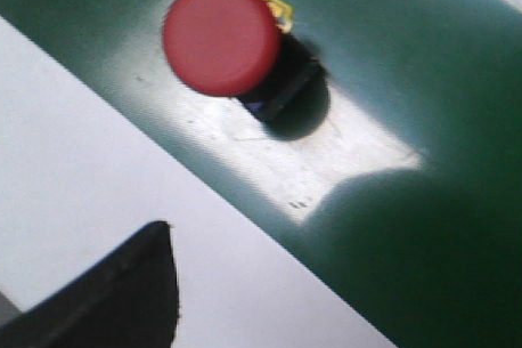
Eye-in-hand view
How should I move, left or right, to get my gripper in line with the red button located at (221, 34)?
Left for the red button located at (221, 34).
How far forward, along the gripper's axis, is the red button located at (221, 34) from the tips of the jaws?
Still 6.3 cm.
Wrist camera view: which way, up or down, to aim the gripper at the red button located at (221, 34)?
Move the hand up.
